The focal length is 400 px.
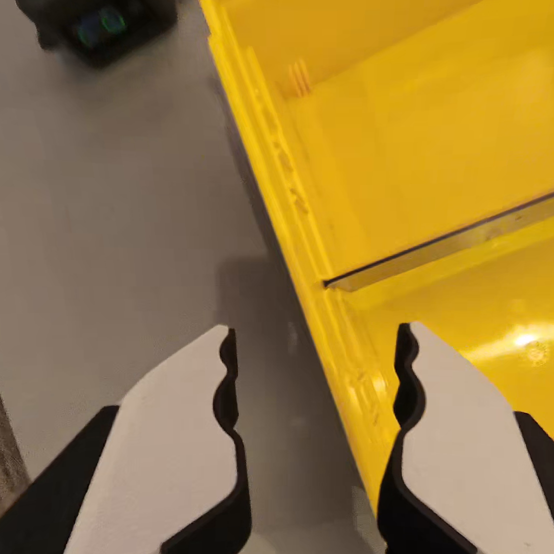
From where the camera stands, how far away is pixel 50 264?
333 mm

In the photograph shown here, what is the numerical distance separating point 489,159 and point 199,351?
0.724ft

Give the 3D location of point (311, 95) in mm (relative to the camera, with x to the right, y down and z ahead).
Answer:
(25, -110, 284)

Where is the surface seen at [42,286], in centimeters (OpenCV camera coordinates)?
(-17.5, 1.4, 33.3)

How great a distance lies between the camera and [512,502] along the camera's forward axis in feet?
0.20

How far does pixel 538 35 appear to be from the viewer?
24.8cm

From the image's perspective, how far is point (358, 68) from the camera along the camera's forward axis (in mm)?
277

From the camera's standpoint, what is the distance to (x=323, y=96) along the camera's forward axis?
28.2 centimetres

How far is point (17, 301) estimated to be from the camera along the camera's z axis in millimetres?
339

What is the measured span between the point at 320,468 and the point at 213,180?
21.1 centimetres

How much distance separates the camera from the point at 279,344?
0.899 ft

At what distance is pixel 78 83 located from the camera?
33.8 cm

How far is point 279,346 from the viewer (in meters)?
0.27

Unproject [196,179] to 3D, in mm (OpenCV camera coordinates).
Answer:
(-52, -61, 304)
